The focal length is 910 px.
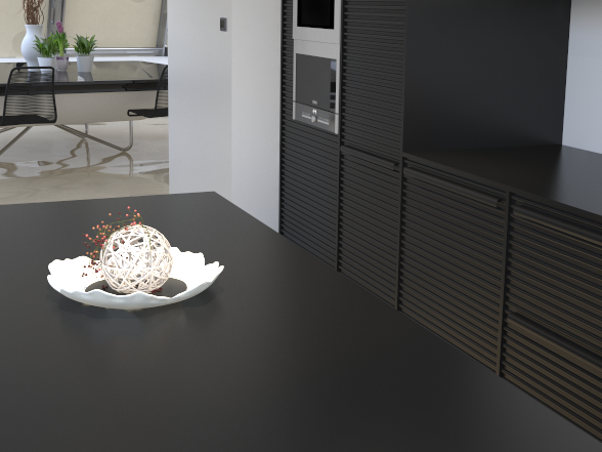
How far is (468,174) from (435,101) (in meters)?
0.57

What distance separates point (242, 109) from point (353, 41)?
40.1 inches

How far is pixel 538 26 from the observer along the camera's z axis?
12.5 ft

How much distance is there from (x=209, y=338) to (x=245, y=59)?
11.1 feet

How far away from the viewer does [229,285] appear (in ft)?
6.27

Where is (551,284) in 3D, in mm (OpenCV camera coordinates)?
(798, 187, 2858)

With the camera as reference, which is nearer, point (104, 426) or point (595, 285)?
point (104, 426)

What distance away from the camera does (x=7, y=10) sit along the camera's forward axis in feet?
35.8

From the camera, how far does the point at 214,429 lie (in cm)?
127

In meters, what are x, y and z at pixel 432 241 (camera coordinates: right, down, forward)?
(0.51, 0.06, 3.53)

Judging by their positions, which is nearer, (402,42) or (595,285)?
(595,285)

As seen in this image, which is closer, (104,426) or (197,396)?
(104,426)

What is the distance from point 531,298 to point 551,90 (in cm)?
131

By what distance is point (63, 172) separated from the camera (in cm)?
782

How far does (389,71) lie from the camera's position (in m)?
3.77

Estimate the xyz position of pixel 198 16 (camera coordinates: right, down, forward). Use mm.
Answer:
(-608, -1237, 5377)

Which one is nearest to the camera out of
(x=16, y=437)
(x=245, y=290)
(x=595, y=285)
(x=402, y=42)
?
(x=16, y=437)

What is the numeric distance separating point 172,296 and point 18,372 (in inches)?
16.6

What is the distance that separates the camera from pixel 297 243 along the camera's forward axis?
4905mm

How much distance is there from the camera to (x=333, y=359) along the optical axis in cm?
152

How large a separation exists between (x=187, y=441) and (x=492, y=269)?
2083 millimetres

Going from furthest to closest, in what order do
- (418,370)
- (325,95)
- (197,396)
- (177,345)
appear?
(325,95) > (177,345) > (418,370) > (197,396)

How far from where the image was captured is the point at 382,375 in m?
1.45
